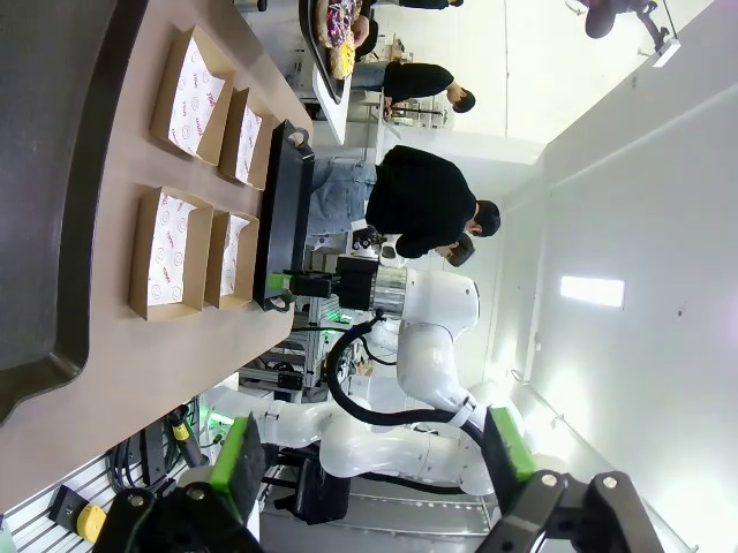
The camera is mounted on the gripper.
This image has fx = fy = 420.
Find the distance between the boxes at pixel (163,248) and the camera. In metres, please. 0.46 metres
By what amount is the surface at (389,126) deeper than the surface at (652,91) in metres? 2.63 metres
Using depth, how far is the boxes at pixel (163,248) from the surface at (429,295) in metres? 0.40 metres
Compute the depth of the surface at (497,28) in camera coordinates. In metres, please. 4.30 metres
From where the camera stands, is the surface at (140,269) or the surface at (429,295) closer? the surface at (140,269)
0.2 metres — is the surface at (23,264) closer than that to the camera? no
